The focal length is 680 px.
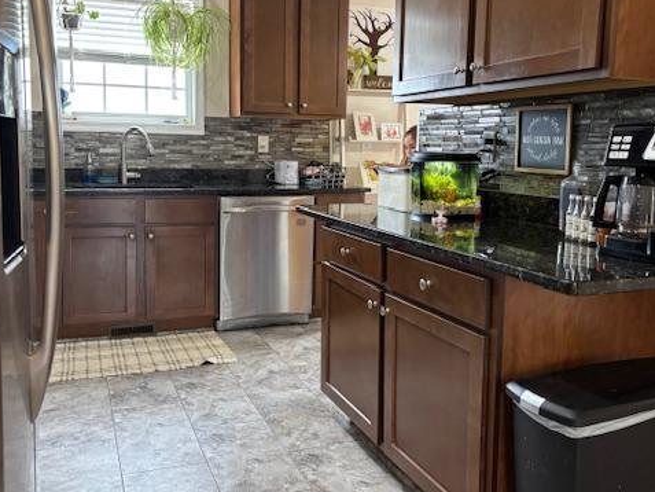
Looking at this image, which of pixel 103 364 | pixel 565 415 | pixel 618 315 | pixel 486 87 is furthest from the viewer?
pixel 103 364

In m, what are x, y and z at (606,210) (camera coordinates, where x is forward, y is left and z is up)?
(1.95, -0.79, 0.10)

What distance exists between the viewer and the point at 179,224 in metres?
4.17

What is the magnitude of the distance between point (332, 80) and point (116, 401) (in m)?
2.59

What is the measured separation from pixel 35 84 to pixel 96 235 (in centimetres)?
224

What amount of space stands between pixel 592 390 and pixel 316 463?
4.02ft

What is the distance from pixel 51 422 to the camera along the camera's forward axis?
2902 mm

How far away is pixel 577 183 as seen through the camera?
2229 millimetres

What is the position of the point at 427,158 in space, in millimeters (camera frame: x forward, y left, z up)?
(2582, -379, 331)

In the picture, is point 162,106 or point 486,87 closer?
point 486,87

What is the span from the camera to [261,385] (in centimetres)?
341

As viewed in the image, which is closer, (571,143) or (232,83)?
(571,143)

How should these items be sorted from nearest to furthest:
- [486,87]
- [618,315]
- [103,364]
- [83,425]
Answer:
1. [618,315]
2. [486,87]
3. [83,425]
4. [103,364]

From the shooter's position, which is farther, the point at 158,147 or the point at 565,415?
the point at 158,147

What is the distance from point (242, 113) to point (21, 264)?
3.47 metres

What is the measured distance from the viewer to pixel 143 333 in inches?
167

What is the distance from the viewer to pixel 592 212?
2046 millimetres

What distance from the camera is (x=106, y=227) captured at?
4.01 meters

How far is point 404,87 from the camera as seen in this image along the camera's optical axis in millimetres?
2749

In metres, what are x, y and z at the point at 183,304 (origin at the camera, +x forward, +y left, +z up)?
(4.26, 0.91, -0.37)

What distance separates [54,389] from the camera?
3.30m

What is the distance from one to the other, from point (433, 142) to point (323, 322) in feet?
3.22

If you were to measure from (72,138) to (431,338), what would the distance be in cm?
321
